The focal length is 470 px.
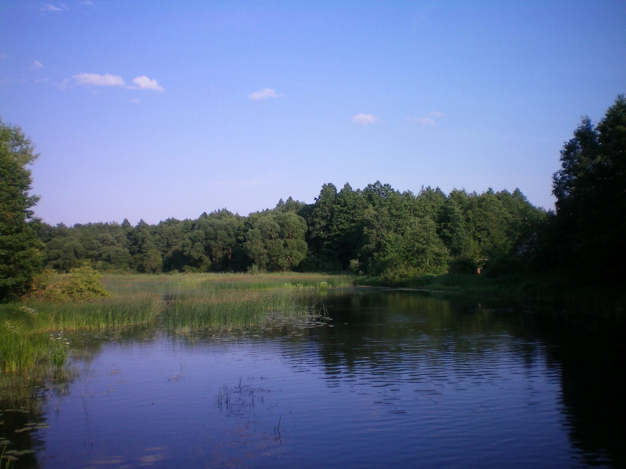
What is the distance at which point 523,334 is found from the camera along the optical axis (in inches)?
656

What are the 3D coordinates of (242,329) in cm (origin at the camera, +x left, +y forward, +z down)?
(295, 1969, 397)

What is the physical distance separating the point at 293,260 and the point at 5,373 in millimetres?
56385

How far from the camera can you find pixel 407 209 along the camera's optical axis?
2379 inches

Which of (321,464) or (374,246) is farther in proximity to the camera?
(374,246)

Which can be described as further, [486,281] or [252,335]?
[486,281]

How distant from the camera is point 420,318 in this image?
2155cm

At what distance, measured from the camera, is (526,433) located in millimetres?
7637

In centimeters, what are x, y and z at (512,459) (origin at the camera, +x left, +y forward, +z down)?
(-286, 673, 323)

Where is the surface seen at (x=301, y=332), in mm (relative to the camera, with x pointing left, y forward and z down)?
(455, 18422, 3855)

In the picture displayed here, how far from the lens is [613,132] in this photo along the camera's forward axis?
21.8m

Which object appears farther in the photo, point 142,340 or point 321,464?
point 142,340

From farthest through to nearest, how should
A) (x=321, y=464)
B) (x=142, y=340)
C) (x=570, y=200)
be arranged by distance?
1. (x=570, y=200)
2. (x=142, y=340)
3. (x=321, y=464)

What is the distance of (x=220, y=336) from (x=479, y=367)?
976cm

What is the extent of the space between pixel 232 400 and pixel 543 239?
26.7 metres

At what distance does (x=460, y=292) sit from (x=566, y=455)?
29.7m

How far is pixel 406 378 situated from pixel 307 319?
446 inches

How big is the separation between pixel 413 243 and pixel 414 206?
1511cm

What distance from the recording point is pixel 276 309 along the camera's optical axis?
25781 millimetres

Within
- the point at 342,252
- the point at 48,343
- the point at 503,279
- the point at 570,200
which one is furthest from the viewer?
the point at 342,252

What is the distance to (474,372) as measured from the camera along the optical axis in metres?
11.6

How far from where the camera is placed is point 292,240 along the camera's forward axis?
6819cm

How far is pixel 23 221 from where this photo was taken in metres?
20.8
